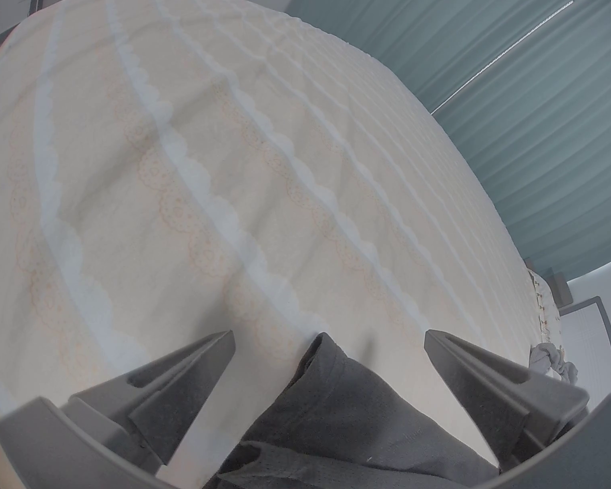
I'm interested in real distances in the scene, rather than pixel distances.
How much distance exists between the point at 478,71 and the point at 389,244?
154.8 centimetres

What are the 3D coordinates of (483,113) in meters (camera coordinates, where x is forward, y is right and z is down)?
(0.875, 1.111, -0.833)

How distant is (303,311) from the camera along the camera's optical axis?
4.57 inches

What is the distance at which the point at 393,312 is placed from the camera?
0.150 meters

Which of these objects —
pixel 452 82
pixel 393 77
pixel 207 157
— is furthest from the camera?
pixel 452 82

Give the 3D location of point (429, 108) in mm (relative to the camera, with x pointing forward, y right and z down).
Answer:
(1082, 827, -926)

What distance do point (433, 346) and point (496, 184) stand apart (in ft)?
5.389

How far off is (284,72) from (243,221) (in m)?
0.228

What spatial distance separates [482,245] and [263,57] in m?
0.547

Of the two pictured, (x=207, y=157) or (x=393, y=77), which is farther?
(x=393, y=77)

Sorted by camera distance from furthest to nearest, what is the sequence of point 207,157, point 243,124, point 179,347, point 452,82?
point 452,82 → point 243,124 → point 207,157 → point 179,347

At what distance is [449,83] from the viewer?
912 mm

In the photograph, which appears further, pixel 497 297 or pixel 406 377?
pixel 497 297

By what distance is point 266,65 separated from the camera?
201mm

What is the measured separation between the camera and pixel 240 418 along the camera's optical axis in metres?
0.078

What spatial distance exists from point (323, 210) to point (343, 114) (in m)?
0.173

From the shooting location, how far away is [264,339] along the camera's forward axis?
9.9 centimetres

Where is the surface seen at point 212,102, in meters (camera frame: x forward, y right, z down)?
(0.137, -0.076, -0.110)

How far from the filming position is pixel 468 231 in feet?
1.120

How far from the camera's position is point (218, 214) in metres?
0.112

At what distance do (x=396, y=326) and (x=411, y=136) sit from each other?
1.364ft

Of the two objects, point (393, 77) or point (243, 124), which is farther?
point (393, 77)

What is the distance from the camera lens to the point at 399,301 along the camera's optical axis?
159mm
